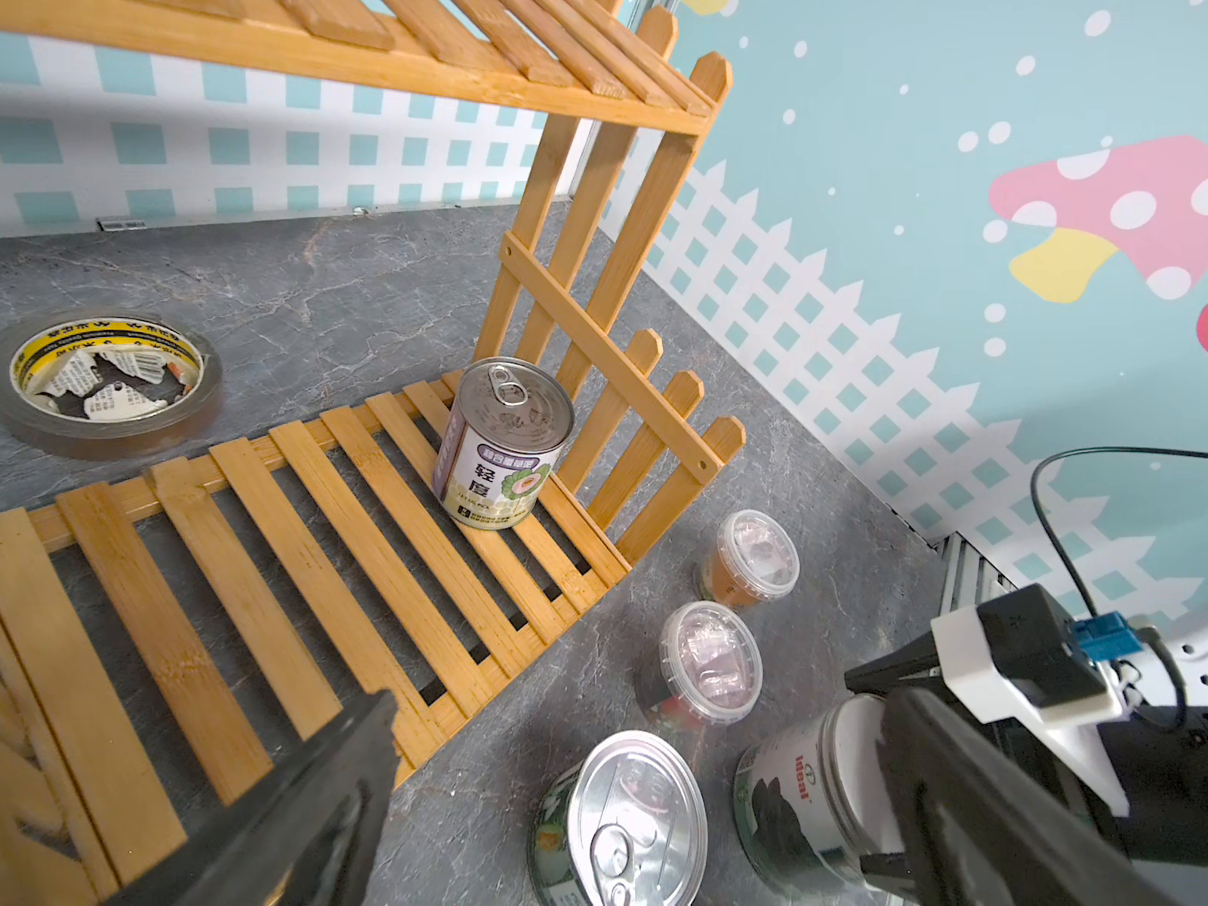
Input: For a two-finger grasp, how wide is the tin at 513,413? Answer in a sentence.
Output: I'd estimate 0.068 metres.
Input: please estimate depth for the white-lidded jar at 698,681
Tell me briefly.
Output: About 0.307 metres from the camera.
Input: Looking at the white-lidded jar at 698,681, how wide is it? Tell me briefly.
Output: Maybe 0.069 metres.
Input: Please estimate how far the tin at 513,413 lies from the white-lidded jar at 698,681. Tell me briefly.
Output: About 0.190 metres.
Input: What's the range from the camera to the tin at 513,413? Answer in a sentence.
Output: That's 0.312 metres.
